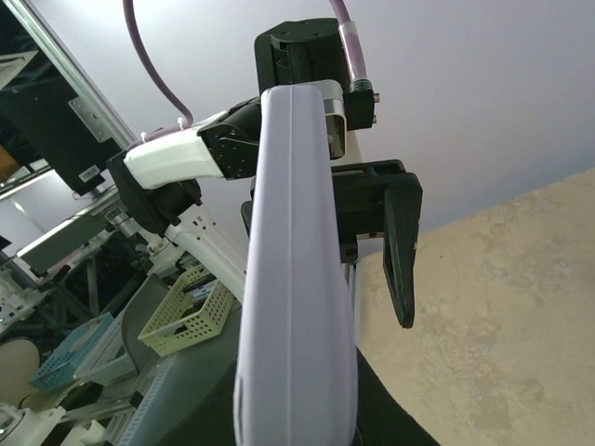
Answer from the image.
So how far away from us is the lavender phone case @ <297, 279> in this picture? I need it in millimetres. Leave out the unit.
65
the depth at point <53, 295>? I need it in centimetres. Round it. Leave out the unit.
325
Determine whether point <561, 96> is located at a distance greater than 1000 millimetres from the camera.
No.
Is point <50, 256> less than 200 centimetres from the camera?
Yes.
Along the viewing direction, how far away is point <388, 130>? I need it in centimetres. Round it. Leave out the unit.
72
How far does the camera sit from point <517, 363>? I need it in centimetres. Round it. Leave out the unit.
44
